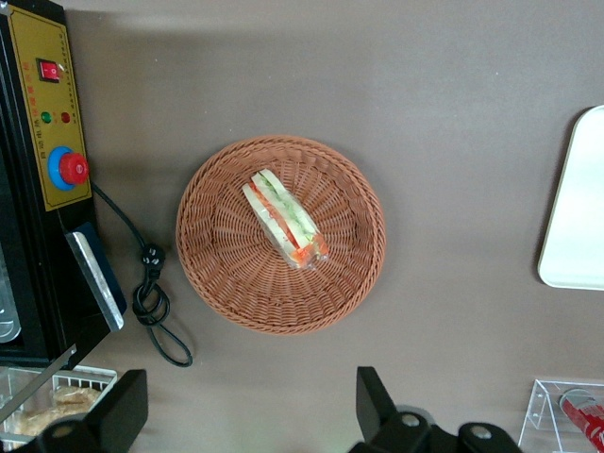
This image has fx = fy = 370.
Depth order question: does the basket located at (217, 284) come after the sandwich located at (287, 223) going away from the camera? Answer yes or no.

Yes.

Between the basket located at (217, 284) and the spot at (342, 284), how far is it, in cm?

About 19.0 cm apart.

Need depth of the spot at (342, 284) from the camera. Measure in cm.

Somewhere near 55.5 cm.

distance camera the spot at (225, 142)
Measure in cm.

Depth: 53.1 cm.

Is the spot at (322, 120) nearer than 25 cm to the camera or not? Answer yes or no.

No.

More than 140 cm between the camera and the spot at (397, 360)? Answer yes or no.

No.

